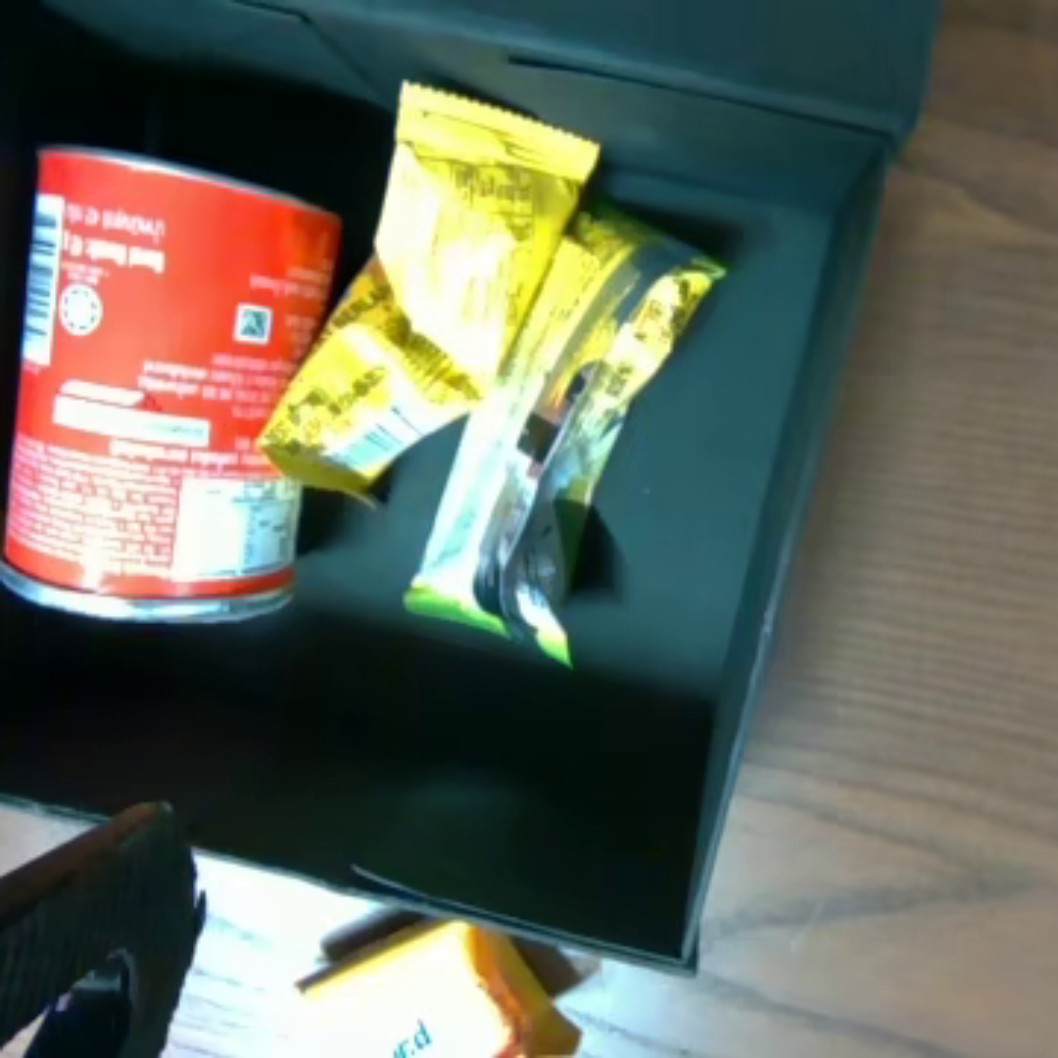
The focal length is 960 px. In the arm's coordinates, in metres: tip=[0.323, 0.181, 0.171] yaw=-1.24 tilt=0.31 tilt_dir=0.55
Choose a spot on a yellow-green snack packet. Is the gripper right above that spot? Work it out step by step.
Yellow-green snack packet: at (627, 283)
Where the gripper would land: (688, 568)
Error right in the image: about -0.014 m
Error up in the image: about 0.076 m
Image right, in the arm's axes = (cos(yaw), sin(yaw)) = (cos(-1.24), sin(-1.24)) = (0.325, -0.946)
Image up, in the arm's axes = (-sin(yaw), cos(yaw)) = (0.946, 0.325)
Move = error right * image right + error up * image up = -0.014 * (0.325, -0.946) + 0.076 * (0.946, 0.325) = (0.067, 0.038) m
Target = tip + move = (0.323, 0.181) + (0.067, 0.038) = (0.390, 0.219) m
Length of the move = sqrt(0.067^2 + 0.038^2) = 0.077 m
Lined up (within 0.02 m)? 0.077 >= 0.02, so no
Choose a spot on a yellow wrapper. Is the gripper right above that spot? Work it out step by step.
Yellow wrapper: at (489, 174)
Where the gripper would land: (688, 568)
Error right in the image: about -0.046 m
Error up in the image: about 0.098 m
Image right, in the arm's axes = (cos(yaw), sin(yaw)) = (cos(-1.24), sin(-1.24)) = (0.325, -0.946)
Image up, in the arm's axes = (-sin(yaw), cos(yaw)) = (0.946, 0.325)
Move = error right * image right + error up * image up = -0.046 * (0.325, -0.946) + 0.098 * (0.946, 0.325) = (0.078, 0.075) m
Target = tip + move = (0.323, 0.181) + (0.078, 0.075) = (0.401, 0.256) m
Length of the move = sqrt(0.078^2 + 0.075^2) = 0.108 m
Lined up (within 0.02 m)? 0.108 >= 0.02, so no
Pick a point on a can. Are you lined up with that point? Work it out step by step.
Can: at (183, 260)
Where the gripper would land: (688, 568)
Error right in the image: about -0.107 m
Error up in the image: about 0.077 m
Image right, in the arm's axes = (cos(yaw), sin(yaw)) = (cos(-1.24), sin(-1.24)) = (0.325, -0.946)
Image up, in the arm's axes = (-sin(yaw), cos(yaw)) = (0.946, 0.325)
Move = error right * image right + error up * image up = -0.107 * (0.325, -0.946) + 0.077 * (0.946, 0.325) = (0.038, 0.126) m
Target = tip + move = (0.323, 0.181) + (0.038, 0.126) = (0.361, 0.307) m
Length of the move = sqrt(0.038^2 + 0.126^2) = 0.132 m
Lined up (within 0.02 m)? 0.132 >= 0.02, so no
